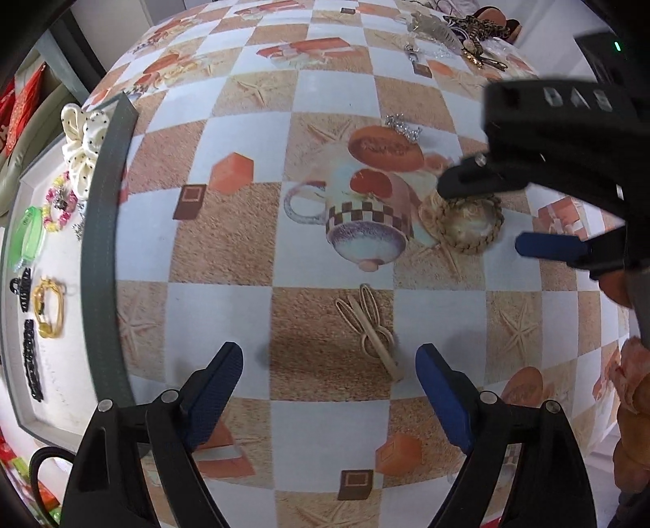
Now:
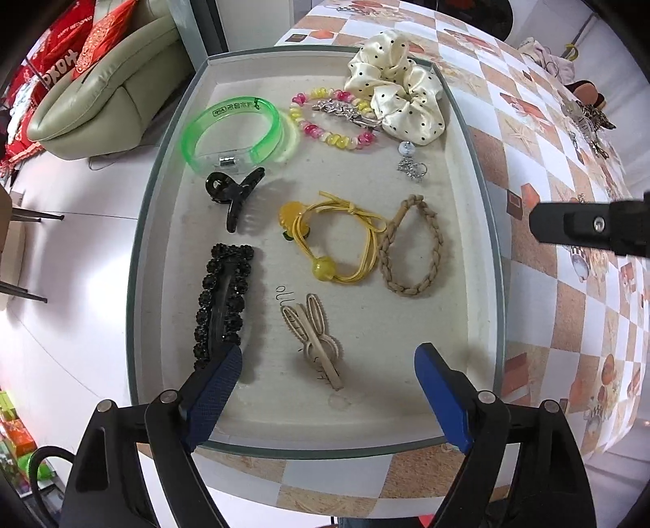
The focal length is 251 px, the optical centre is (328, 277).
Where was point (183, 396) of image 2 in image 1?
on the gripper
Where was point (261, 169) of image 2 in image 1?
[26, 268]
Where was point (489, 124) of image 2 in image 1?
[200, 105]
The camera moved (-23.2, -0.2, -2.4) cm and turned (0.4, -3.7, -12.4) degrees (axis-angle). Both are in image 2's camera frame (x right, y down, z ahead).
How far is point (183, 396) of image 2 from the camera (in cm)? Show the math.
In image 1: it moves with the camera, so can't triangulate
Depth by eye ≈ 6.8 cm
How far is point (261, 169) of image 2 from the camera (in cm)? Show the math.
In image 1: (26, 268)
Lens distortion: too large to triangulate
Depth by eye ≈ 14.1 cm
